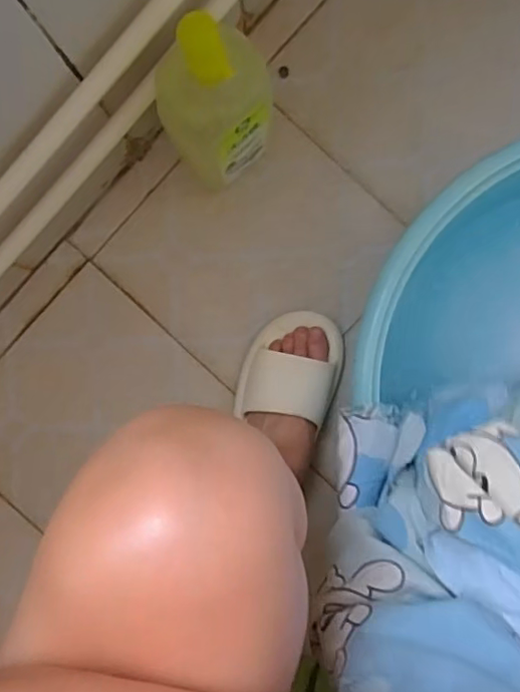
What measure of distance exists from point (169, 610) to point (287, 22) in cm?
71.7

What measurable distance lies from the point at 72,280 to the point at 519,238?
544 mm

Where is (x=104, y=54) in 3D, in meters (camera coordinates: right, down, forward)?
(-0.137, -0.258, 0.521)

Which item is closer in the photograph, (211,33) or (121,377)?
(211,33)

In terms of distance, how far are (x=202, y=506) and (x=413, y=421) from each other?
0.375 m

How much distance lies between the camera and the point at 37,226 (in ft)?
2.020

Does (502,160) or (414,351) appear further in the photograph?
(414,351)

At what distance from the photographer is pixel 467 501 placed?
1.418ft

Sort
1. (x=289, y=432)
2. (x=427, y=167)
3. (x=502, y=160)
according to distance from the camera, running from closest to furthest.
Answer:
(x=502, y=160) < (x=289, y=432) < (x=427, y=167)

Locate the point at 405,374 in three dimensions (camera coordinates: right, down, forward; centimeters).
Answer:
(17.0, 3.4, 68.7)

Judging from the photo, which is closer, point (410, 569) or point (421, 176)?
point (410, 569)

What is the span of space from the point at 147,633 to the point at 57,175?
50.1 centimetres

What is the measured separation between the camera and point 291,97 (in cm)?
73.2

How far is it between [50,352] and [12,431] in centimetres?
11.4

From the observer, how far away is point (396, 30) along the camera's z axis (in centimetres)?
73.8

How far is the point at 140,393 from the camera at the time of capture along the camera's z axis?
743 millimetres

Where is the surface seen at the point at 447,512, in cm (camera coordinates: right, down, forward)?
(14.1, 12.6, 44.0)

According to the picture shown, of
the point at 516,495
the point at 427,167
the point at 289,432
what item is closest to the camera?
the point at 516,495

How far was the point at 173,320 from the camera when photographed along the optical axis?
744 mm

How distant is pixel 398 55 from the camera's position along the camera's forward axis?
29.01 inches

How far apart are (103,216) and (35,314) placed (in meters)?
0.152

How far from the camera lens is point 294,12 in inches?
28.91

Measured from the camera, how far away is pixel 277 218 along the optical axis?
0.731 meters
